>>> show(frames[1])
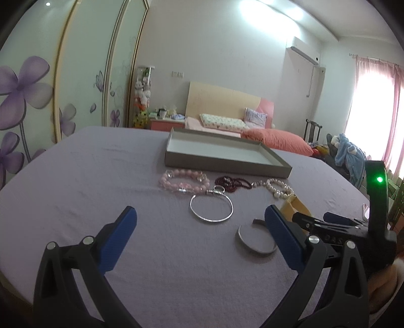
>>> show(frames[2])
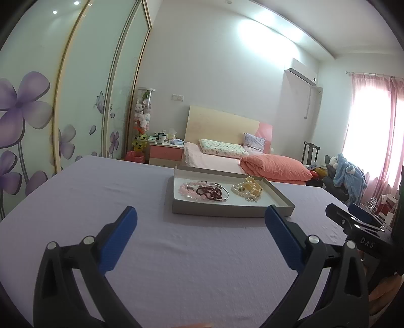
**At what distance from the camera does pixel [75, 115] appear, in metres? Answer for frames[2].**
Roughly 0.78 metres.

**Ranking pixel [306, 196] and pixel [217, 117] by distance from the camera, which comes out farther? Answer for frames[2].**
Pixel [217, 117].

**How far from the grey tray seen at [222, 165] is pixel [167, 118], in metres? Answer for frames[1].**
Roughly 1.87 metres.

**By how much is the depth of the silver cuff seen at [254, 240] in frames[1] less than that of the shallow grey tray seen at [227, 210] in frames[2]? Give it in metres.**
0.14 metres.

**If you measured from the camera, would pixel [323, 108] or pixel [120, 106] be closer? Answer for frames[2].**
Pixel [120, 106].

